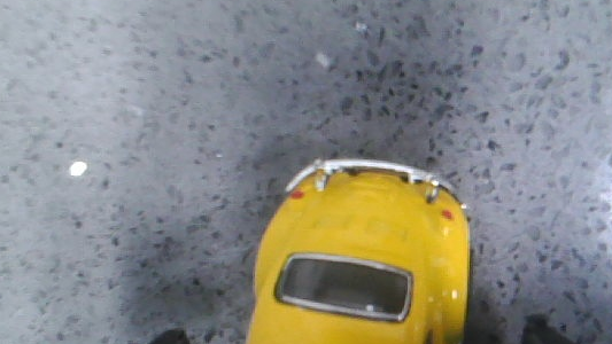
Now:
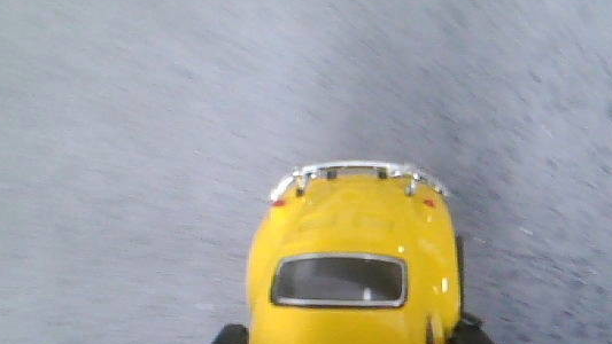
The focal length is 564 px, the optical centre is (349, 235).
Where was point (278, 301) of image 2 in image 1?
moved
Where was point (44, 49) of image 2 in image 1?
out of view
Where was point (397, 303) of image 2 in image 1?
moved
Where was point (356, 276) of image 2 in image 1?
moved
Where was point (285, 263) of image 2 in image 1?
moved
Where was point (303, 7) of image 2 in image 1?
out of view
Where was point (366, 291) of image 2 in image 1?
moved
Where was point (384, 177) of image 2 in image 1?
moved
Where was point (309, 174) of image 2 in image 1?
moved
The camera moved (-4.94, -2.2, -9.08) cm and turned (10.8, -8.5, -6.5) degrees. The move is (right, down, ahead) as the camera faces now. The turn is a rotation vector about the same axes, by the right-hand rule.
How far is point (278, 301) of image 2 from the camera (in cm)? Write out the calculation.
In image 1: it moved, so can't triangulate
Depth: about 11.3 cm
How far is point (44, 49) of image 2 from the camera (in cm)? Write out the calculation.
In image 1: out of view, so can't triangulate
Depth: about 33.6 cm
